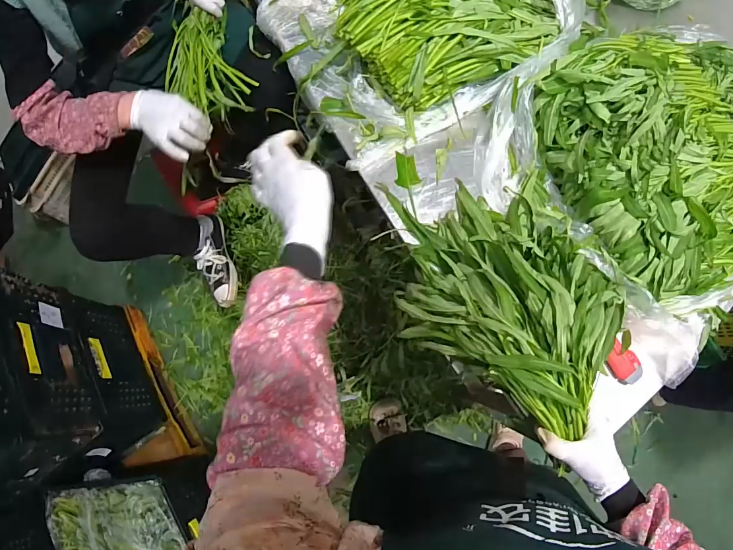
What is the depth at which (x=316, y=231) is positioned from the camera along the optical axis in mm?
406

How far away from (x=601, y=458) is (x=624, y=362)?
0.148 metres

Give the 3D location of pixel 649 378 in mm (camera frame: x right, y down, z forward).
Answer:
(378, 151, 444)

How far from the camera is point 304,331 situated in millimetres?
360

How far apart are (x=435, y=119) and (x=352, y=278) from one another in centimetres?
58.9

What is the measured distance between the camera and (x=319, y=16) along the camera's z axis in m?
0.607

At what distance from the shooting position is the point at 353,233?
1.080 m

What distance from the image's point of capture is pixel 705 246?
42.6 cm

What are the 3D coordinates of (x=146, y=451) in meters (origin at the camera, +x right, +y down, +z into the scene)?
(-0.719, 0.522, 1.038)

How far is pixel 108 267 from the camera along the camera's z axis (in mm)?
1215

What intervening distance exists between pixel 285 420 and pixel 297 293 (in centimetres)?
11.1

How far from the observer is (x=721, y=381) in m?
0.795

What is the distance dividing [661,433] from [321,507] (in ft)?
4.613

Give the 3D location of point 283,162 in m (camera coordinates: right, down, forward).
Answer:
(-0.094, -0.119, 0.424)

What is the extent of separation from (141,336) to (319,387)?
1.096 meters

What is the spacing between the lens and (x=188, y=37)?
63.3 cm

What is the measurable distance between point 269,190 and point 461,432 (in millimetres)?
1000

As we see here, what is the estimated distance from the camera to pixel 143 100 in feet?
1.708
